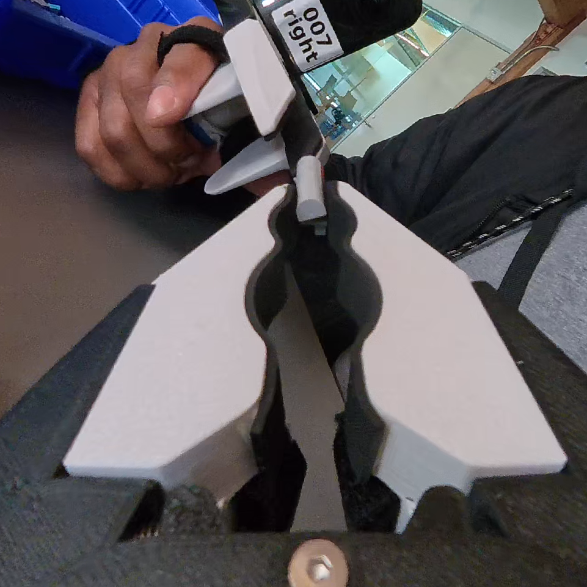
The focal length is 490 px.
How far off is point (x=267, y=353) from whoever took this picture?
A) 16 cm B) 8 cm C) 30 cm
B
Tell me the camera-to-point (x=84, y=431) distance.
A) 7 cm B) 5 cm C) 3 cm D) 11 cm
A
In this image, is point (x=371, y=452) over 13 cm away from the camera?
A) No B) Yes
A
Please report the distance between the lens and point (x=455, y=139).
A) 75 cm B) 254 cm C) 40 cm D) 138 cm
C
